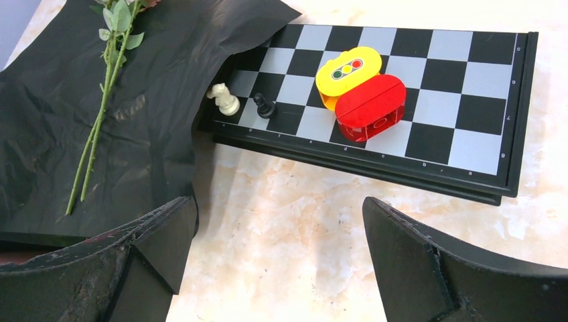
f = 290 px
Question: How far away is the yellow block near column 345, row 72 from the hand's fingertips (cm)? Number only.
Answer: 17.2

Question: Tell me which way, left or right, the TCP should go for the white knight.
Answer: left

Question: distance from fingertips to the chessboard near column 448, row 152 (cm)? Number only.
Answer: 18.2

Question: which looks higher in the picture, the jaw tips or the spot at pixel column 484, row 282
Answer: the jaw tips

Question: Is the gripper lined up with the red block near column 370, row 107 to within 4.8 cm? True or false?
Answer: false

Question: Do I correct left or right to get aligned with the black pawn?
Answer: left

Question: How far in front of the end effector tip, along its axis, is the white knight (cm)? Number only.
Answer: 17.8

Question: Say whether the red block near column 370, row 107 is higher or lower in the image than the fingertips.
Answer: higher

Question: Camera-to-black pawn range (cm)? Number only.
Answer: 31.0

